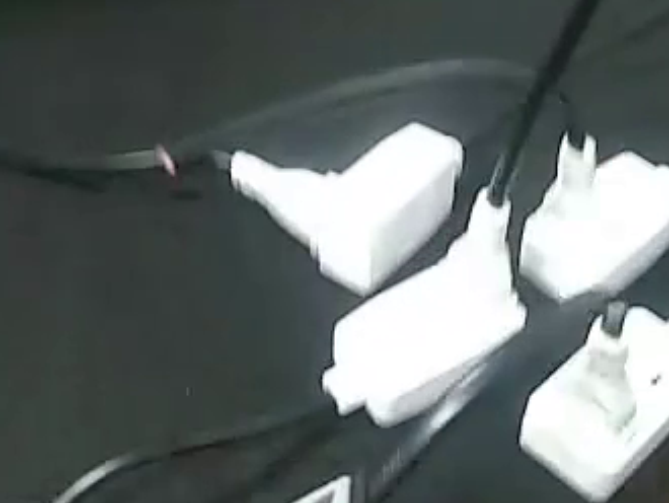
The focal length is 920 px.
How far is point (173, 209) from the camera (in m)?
0.30
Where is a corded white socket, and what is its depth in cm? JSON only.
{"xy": [607, 220], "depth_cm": 26.2}
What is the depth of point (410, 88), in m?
0.34
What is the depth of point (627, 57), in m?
0.35
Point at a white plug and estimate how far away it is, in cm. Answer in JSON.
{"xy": [603, 412], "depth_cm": 23.5}
